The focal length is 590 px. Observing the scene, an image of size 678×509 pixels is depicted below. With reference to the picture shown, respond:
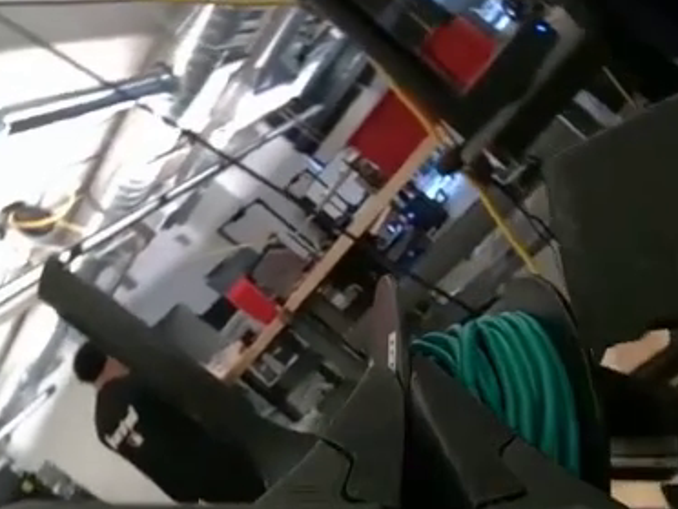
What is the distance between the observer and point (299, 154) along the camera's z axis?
17.564ft

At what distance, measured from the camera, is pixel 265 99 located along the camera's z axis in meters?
5.540

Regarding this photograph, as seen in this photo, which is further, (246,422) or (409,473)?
(246,422)

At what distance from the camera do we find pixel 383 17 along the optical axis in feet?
2.899

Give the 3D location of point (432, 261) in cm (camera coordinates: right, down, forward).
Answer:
(34.8, 2.9, 218.9)

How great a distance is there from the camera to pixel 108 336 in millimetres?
1647

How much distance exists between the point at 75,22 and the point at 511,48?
12.889 ft

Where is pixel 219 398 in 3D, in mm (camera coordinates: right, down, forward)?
(-337, 407, 1650)

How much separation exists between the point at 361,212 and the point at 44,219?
11.629 ft

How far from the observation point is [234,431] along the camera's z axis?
163.3 centimetres

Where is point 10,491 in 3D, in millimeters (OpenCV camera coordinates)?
(-1206, 868, 2119)

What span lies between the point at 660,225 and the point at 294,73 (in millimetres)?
5732

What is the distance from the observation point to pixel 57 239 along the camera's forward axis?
15.774 feet

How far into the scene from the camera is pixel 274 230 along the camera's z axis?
5.039m

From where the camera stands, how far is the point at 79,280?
5.606ft

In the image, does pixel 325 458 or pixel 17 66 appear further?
pixel 17 66

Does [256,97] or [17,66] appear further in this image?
[256,97]

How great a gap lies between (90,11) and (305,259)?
2602 millimetres

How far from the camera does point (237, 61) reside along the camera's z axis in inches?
211.42

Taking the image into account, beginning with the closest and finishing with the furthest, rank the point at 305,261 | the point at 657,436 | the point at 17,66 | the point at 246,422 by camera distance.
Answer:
the point at 657,436, the point at 246,422, the point at 305,261, the point at 17,66

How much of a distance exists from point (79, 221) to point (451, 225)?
3835mm

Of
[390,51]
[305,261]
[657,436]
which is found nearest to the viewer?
[657,436]

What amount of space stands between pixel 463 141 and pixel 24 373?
4.869 m
